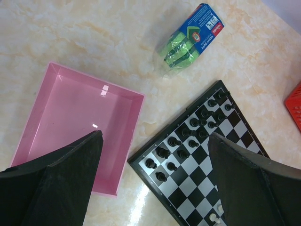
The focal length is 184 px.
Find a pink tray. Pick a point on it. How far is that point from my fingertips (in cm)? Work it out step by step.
Where the fingertips would meet: at (154, 137), depth ~ 14.9 cm
Pink tray: at (75, 108), depth ~ 32.4 cm
Ahead = object depth - fingertip depth = 32.4 - 14.9 = 17.5 cm
Right of the fingertips ~ -13.8 cm
Down from the fingertips ~ -2.8 cm
Distance = sqrt(ahead**2 + right**2 + down**2) = sqrt(17.5**2 + (-13.8)**2 + (-2.8)**2) = 22.5 cm
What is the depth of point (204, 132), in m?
0.402
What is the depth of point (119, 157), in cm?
32.2
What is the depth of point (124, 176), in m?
0.354
